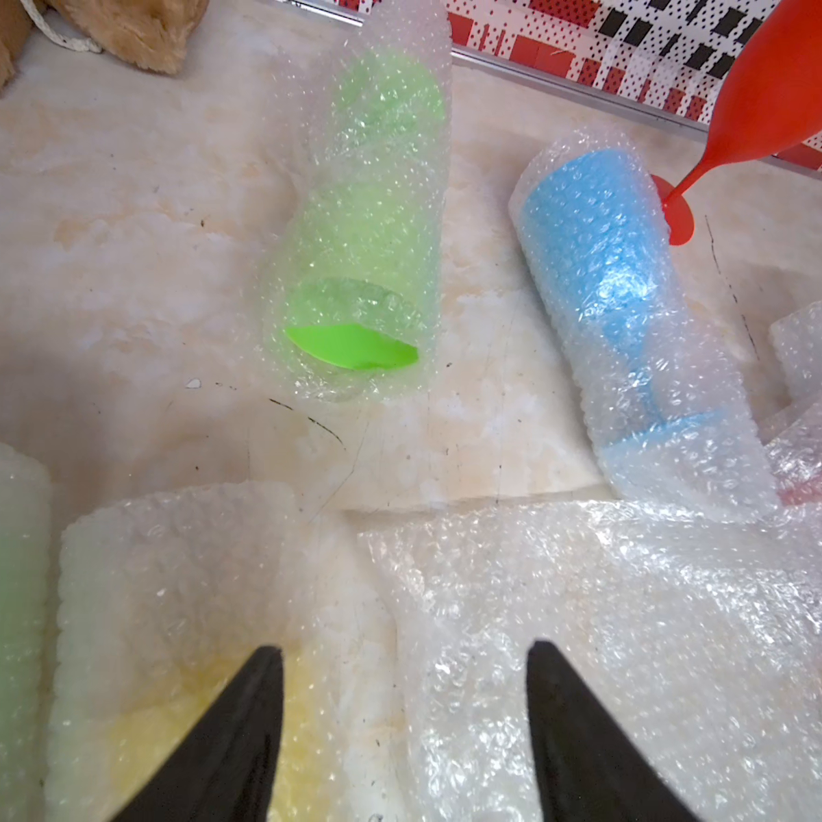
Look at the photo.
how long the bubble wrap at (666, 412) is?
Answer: 233 mm
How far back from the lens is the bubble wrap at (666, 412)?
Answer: 264 mm
